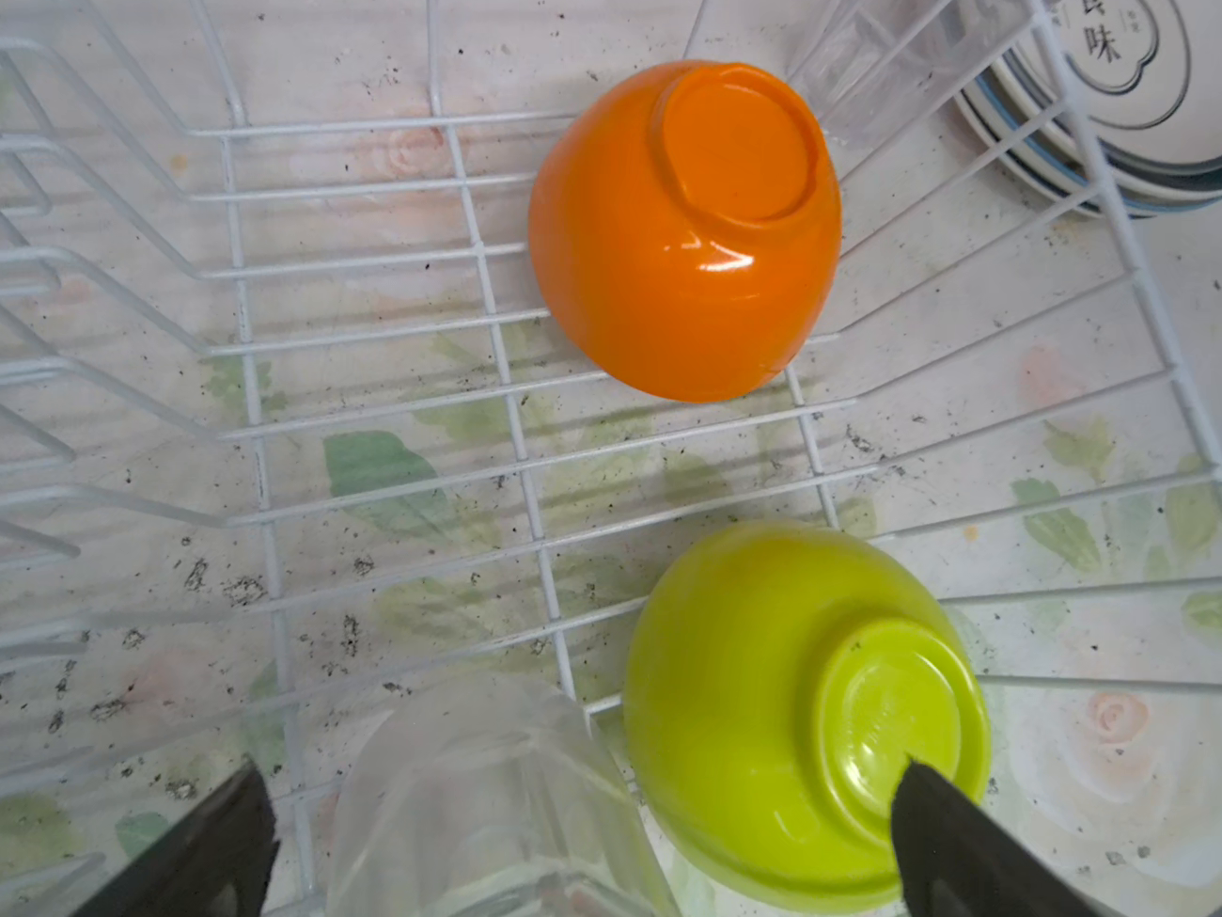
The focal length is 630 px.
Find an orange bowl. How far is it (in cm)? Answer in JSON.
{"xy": [687, 198], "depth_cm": 18.6}
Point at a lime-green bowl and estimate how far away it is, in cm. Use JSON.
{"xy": [800, 676], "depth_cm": 16.2}
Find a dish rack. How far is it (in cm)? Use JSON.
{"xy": [173, 457], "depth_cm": 21.3}
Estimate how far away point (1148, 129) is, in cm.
31.2
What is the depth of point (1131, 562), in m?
0.291
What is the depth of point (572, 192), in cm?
20.3
